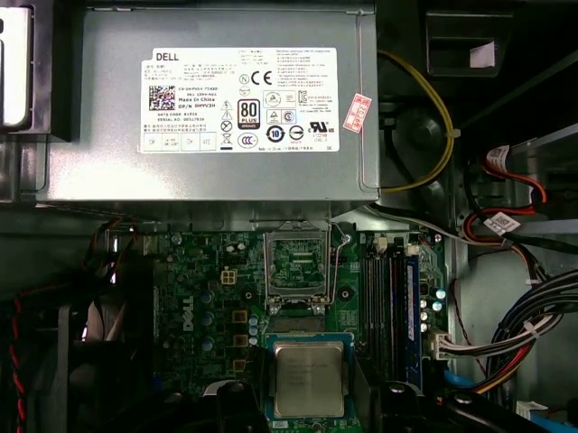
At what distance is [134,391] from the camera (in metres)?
0.204

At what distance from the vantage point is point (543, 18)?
0.153 m

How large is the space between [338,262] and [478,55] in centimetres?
16.9

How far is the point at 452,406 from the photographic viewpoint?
102 millimetres

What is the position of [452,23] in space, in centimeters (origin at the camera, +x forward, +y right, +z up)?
(14.6, 6.7, 8.1)

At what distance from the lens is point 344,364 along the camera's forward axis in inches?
5.86

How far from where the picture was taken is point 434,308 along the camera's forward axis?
27.2 cm

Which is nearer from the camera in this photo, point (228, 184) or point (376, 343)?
point (228, 184)

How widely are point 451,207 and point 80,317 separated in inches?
10.62

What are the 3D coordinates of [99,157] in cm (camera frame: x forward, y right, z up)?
(13.7, -7.3, 2.5)

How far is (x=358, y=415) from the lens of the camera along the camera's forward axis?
12.9 cm

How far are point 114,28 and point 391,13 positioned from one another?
0.380 ft

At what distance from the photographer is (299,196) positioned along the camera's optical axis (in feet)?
0.458

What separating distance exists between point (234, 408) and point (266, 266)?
7.17 inches

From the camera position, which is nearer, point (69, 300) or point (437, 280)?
point (69, 300)

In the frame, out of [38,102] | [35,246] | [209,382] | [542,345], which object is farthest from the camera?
[542,345]

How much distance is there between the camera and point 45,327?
0.134 m

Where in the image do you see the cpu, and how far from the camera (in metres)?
(310,378), 0.150 metres
